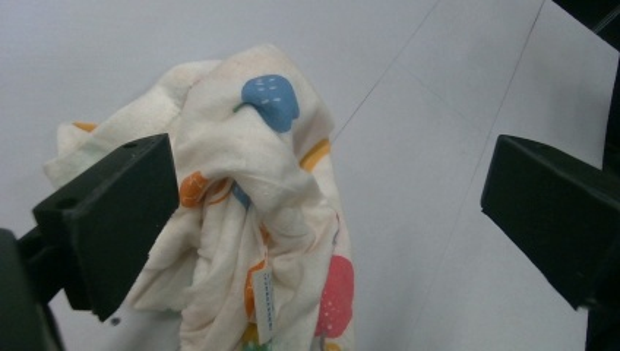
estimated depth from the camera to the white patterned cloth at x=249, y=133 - 4 inches.
